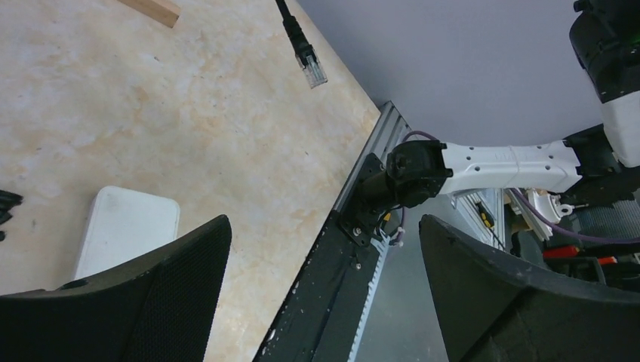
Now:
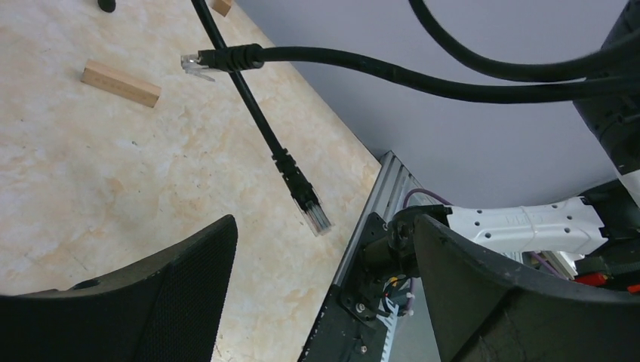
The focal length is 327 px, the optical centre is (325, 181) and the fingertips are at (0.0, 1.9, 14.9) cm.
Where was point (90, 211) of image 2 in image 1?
[120, 113]
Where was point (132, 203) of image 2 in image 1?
[157, 112]
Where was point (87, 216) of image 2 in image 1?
[119, 118]
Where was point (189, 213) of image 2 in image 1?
[207, 129]
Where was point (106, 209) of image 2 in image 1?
[134, 114]
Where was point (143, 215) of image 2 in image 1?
[167, 124]
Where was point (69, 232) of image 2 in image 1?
[104, 129]
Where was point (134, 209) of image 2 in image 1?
[159, 117]
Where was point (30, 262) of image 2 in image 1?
[73, 149]
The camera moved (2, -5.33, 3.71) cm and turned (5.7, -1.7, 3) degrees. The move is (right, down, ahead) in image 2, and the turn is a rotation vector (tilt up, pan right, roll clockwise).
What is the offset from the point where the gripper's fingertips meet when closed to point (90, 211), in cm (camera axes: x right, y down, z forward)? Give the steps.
Same point in image 1: (120, 113)
Lens distortion: small
Without the rotation = (120, 113) rotated by (-5.7, 1.7, -3) degrees = (134, 157)
Parallax in y = 157 - 211 = -54 px
Pixels from centre = 157 - 181 = -24 px
Depth = (focal length · move down - pixels from centre · move ahead) / parallax = (327 · (-5.33) - (-24) · 3.71) / (-54) = (-1742.91 - (-89.04)) / (-54) = -1653.87 / (-54) = 30.6 cm
Right of the camera ≈ -22.3 cm
Down from the camera ≈ 2.9 cm
Offset = (right, down, depth) - fingertips = (-22.3, 2.9, 30.6) - (0.0, 1.9, 14.9) = (-22.3, 1.0, 15.7) cm
Would the fingertips close on that exact spot? no
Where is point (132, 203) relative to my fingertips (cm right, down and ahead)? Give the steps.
Same point in image 1: (157, 112)
Lens distortion: small
Without the rotation = (157, 112) rotated by (-5.7, 1.7, -3) degrees = (169, 154)
Parallax in y = 154 - 203 = -49 px
Pixels from centre = 154 - 181 = -27 px
Depth = (focal length · move down - pixels from centre · move ahead) / parallax = (327 · (-5.33) - (-27) · 3.71) / (-49) = (-1742.91 - (-100.17)) / (-49) = -1642.74 / (-49) = 33.5 cm
Right of the camera = (x - centre x) · depth / focal length = (132 - 325) · 33.5 / 327 = -19.8 cm
Down from the camera = (y - centre y) · depth / focal length = (203 - 181) · 33.5 / 327 = 2.3 cm
Offset = (right, down, depth) - fingertips = (-19.8, 2.3, 33.5) - (0.0, 1.9, 14.9) = (-19.8, 0.4, 18.6) cm
Would the fingertips close on that exact spot? no
